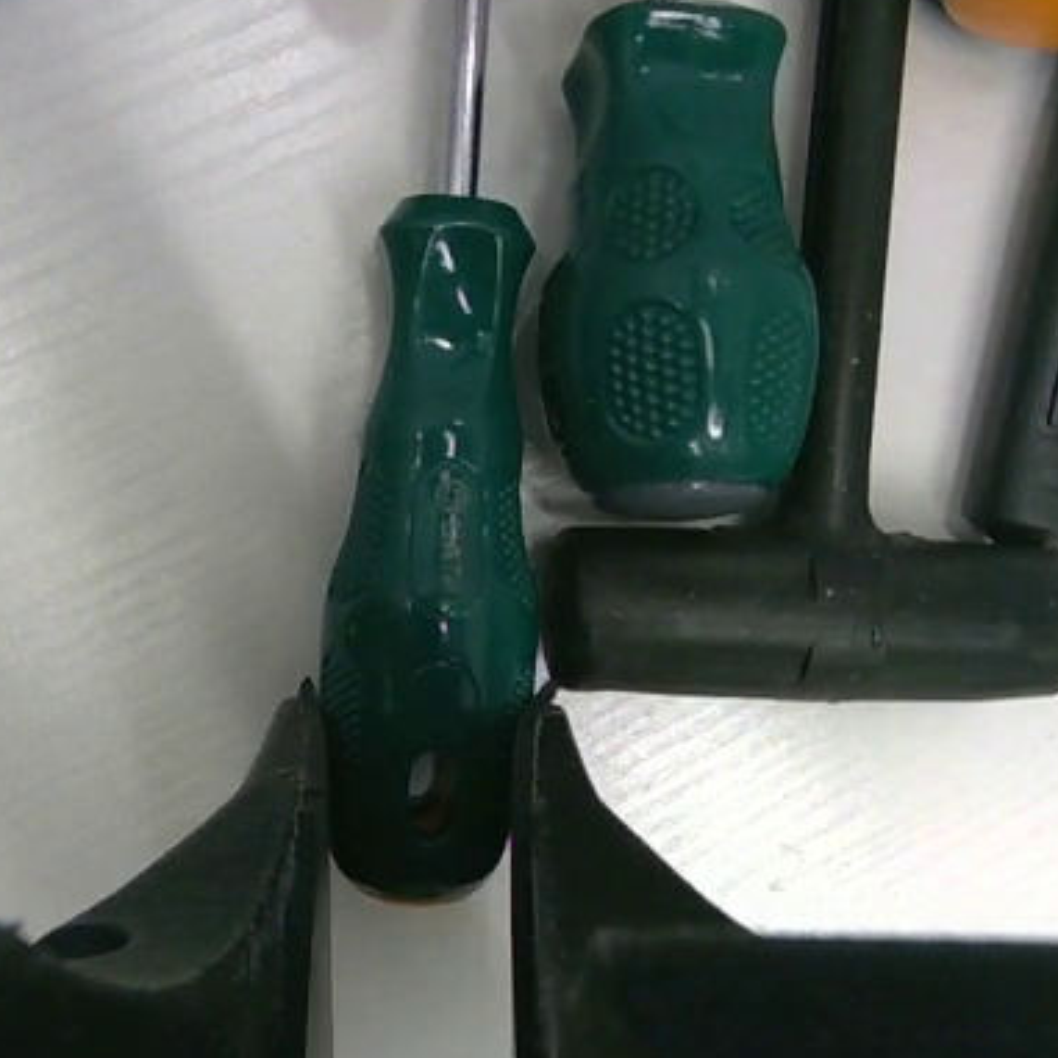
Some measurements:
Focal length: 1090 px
How wide must the gripper open to fit around the stubbier green handle?
Options: 5 cm | 17 cm | 3 cm | 9 cm
Answer: 3 cm
How far is the stubbier green handle from where the picture was taken?
Options: 6 cm | 12 cm
Answer: 12 cm
Figure out the length of the stubbier green handle.
Options: 11 cm | 6 cm
Answer: 6 cm
If I'm looking through this camera, how far away is the screwdriver?
Options: 13 cm | 6 cm | 3 cm
Answer: 13 cm
Could you tell me how far apart the stubbier green handle seen at (681,331) and the black T-shaped bar seen at (820,612) really are?
Options: 4 cm | 2 cm
Answer: 4 cm
